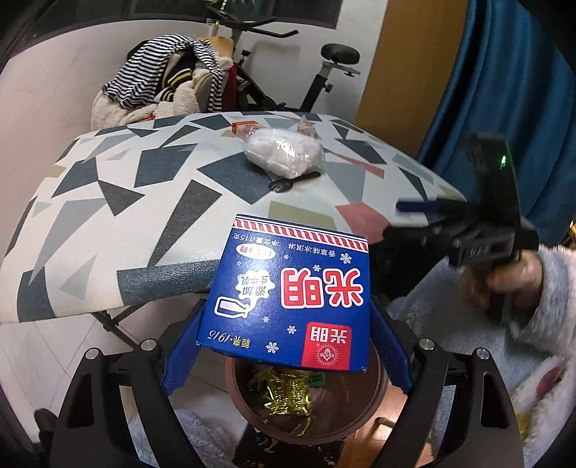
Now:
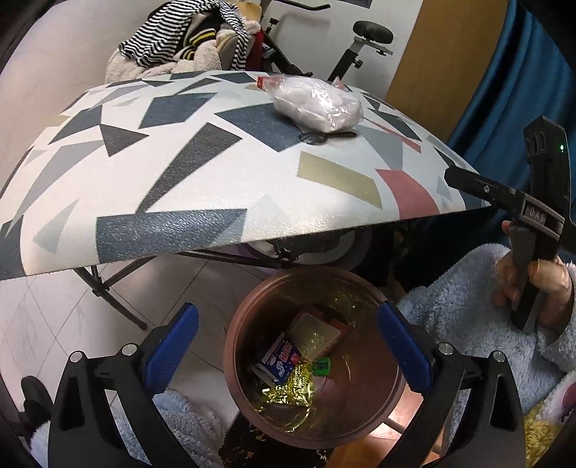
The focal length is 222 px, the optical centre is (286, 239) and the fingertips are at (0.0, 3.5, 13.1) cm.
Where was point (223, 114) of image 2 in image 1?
[204, 169]
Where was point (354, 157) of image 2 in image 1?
[316, 198]
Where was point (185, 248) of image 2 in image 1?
[188, 291]
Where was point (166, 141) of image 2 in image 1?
[160, 200]
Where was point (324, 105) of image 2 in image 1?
[288, 155]
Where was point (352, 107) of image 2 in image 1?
[313, 152]
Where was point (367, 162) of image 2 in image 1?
[328, 200]
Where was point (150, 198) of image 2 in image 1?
[157, 254]
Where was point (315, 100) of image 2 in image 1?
[279, 151]
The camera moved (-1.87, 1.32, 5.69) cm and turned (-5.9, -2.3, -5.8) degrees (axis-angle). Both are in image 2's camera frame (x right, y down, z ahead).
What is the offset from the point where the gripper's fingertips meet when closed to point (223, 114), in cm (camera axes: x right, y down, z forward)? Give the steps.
In image 1: (204, 169)
Lens distortion: too large to triangulate
Depth by eye: about 25.5 cm
Right of the camera: about -8.4 cm
Down from the camera: about -16.7 cm
Offset = (right, down, depth) - fingertips = (-8.4, -16.7, 25.5) - (0.0, 3.5, 13.1) = (-8.4, -20.2, 12.4) cm
Is that point where the fingertips would close? no
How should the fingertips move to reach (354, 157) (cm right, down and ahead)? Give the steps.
In image 1: (316, 198)
Lens distortion: too large to triangulate
Depth by eye: about 24.1 cm
Right of the camera: about 8.0 cm
Down from the camera: about -9.6 cm
Offset = (right, down, depth) - fingertips = (8.0, -9.6, 24.1) - (0.0, 3.5, 13.1) = (8.0, -13.1, 11.0) cm
Is that point where the fingertips would close? no
